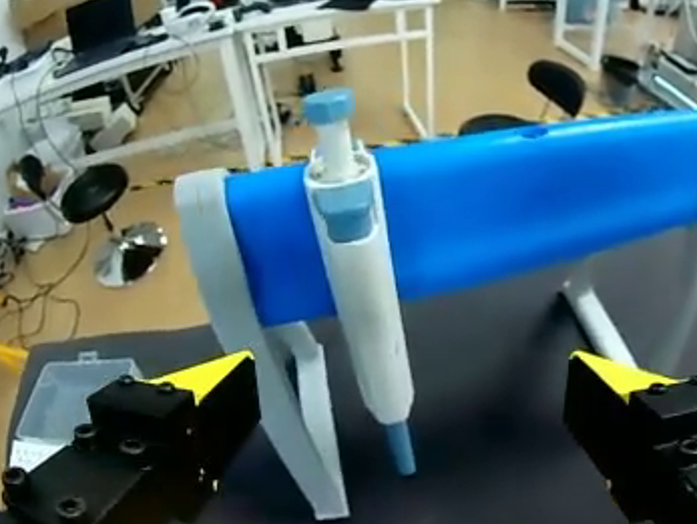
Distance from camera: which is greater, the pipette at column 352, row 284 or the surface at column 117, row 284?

The more distant is the surface at column 117, row 284.

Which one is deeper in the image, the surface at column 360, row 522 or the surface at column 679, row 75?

That's the surface at column 679, row 75.

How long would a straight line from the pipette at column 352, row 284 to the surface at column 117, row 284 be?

Just about 173.9 centimeters.

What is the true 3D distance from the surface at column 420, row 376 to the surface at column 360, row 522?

roughly 14.8 centimeters

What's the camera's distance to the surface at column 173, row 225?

It's roughly 181.8 centimeters from the lens.

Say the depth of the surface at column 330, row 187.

I'd say 13.1 centimeters.

